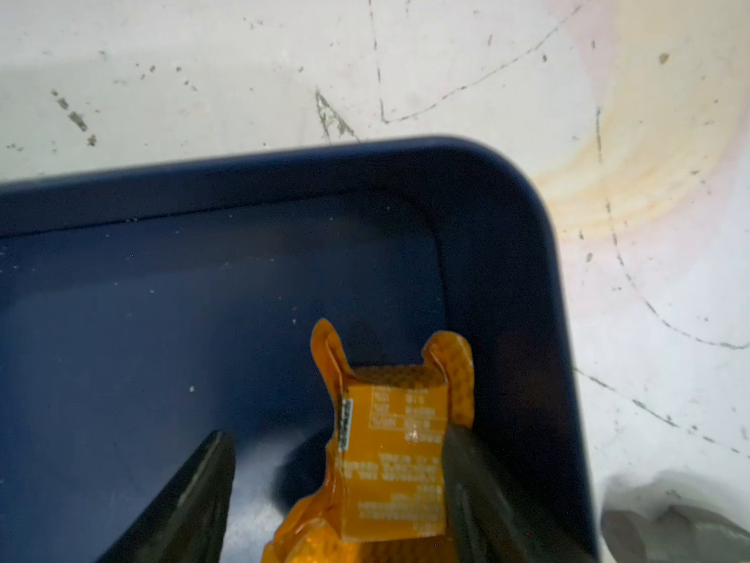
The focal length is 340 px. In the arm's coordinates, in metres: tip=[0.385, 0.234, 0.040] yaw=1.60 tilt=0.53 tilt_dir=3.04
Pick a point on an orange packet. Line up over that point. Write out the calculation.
Orange packet: pixel (371, 515)
Going straight down, the gripper lands at: (337, 448)
Gap right in the image ≈ 0.010 m
Gap up in the image ≈ -0.015 m
Image right, in the arm's axes = (cos(yaw), sin(yaw)) = (cos(1.60), sin(1.60)) = (-0.029, 1.000)
Image up, in the arm's axes = (-sin(yaw), cos(yaw)) = (-1.000, -0.029)
Move = gap right · image right + gap up · image up = 0.010 · (-0.029, 1.000) + (-0.015) · (-1.000, -0.029) = (0.015, 0.010) m
Goal = tip + move = (0.385, 0.234) + (0.015, 0.010) = (0.400, 0.244) m
Length of the move = √(0.015² + 0.010²) = 0.018 m
Already lined up (within 0.02 m)? 0.018 < 0.02, so yes
